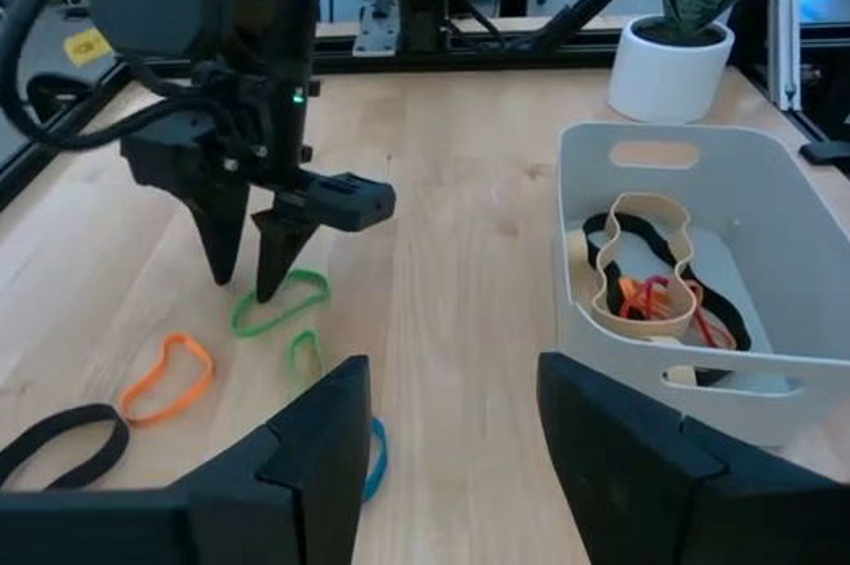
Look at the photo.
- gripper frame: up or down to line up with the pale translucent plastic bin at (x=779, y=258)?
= down
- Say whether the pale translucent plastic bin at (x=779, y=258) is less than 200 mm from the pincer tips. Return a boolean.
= false
